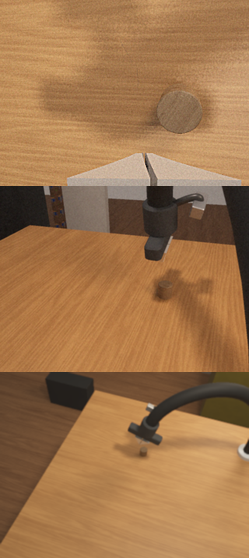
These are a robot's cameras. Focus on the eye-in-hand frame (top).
Input: Tell me the distance between the camera and the cylinder. [inches] Digits only.
Output: 6.9
Input: Is it an upward or downward move in the gripper's image to point at the cylinder?
Output: up
Input: Where does the cylinder sit, left or right, with respect to the gripper?
Output: right
